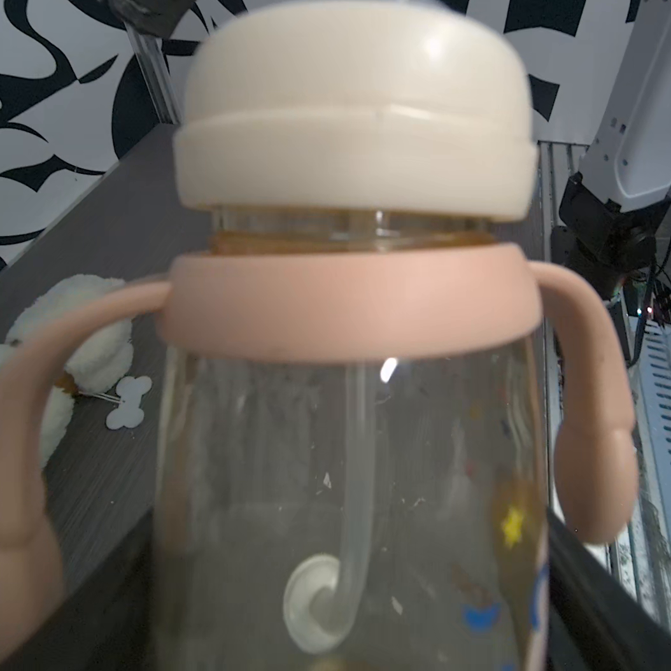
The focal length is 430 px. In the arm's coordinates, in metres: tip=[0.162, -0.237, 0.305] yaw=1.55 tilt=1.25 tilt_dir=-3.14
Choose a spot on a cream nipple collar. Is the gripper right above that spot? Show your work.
Cream nipple collar: pixel (352, 128)
Going straight down, the gripper lands at: (371, 662)
Gap right in the image ≈ 0.007 m, after correcting for the viewing angle (in raw pixels, the point is left of the landing spot)
Gap up in the image ≈ 0.013 m
Image right, in the arm's axes = (cos(yaw), sin(yaw)) = (cos(1.55), sin(1.55)) = (0.021, 1.000)
Image up, in the arm's axes = (-sin(yaw), cos(yaw)) = (-1.000, 0.021)
Move = gap right · image right + gap up · image up = 0.007 · (0.021, 1.000) + 0.013 · (-1.000, 0.021) = (-0.013, 0.007) m
Target = tip + move = (0.162, -0.237) + (-0.013, 0.007) = (0.149, -0.230) m
Distance to move = √((-0.013)² + 0.007²) = 0.015 m
Lined up (within 0.02 m)? 0.015 < 0.02, so yes
